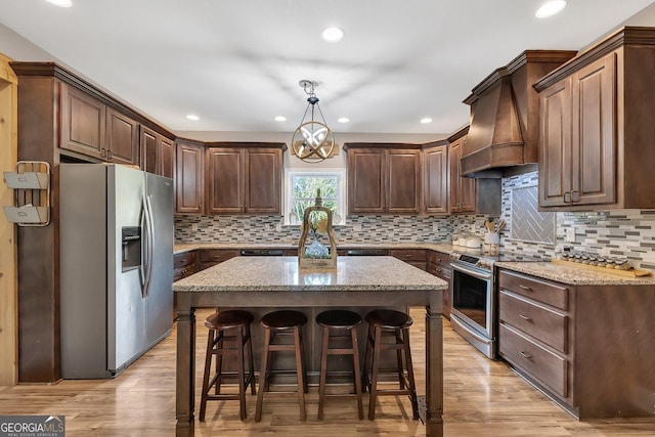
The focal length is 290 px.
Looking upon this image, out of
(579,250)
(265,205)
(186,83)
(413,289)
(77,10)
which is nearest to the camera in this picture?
(413,289)

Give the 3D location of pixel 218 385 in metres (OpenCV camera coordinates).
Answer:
(-0.79, 1.21, 2.12)

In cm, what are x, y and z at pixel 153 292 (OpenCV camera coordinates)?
(-175, 74, 293)

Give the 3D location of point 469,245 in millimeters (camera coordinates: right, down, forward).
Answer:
(1835, 344, 3781)

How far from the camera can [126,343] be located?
2.54 meters

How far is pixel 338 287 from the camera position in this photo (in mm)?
1677

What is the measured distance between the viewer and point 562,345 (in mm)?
1997

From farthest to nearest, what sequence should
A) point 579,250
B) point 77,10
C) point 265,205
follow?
point 265,205 → point 579,250 → point 77,10

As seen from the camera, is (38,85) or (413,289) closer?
(413,289)

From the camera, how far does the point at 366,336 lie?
2264mm

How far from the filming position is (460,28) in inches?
87.1

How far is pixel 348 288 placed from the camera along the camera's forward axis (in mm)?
1684

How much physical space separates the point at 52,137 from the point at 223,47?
1519mm

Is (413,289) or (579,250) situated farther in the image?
(579,250)

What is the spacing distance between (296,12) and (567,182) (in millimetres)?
2389

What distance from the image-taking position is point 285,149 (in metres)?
4.73

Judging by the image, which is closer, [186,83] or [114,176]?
[114,176]

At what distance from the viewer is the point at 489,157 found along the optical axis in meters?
2.72

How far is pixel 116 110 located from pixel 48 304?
6.28 ft

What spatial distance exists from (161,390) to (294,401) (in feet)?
3.50

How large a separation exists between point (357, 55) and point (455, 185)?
8.00 ft

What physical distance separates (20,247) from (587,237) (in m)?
4.63

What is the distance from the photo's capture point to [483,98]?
2961mm
